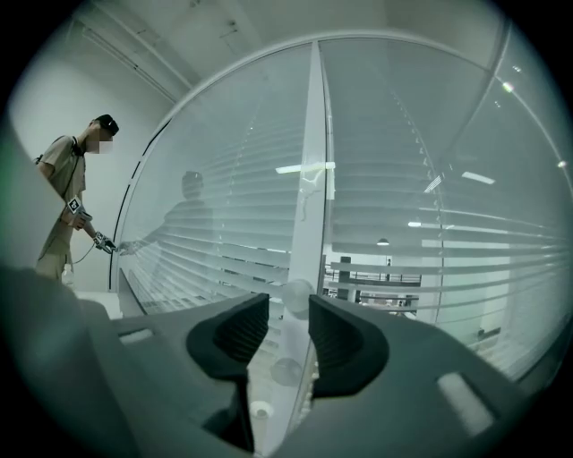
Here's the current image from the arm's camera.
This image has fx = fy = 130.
Where along the depth axis is the small translucent knob at pixel 296,292, counting from the camera?
Options: 499 millimeters | 123 millimeters | 248 millimeters
123 millimeters
How far is the small translucent knob at pixel 296,292 located from pixel 234,312?
Options: 151 millimeters | 74 millimeters
74 millimeters
From this vantage point, how far off is pixel 280,205?
Options: 198 millimeters | 120 millimeters
198 millimeters
Let me know the depth of pixel 237,150.
Options: 443 millimeters | 156 millimeters | 263 millimeters | 746 millimeters
263 millimeters
Need depth of pixel 294,144 from the camera.
Options: 436 millimeters | 307 millimeters | 619 millimeters | 216 millimeters
216 millimeters
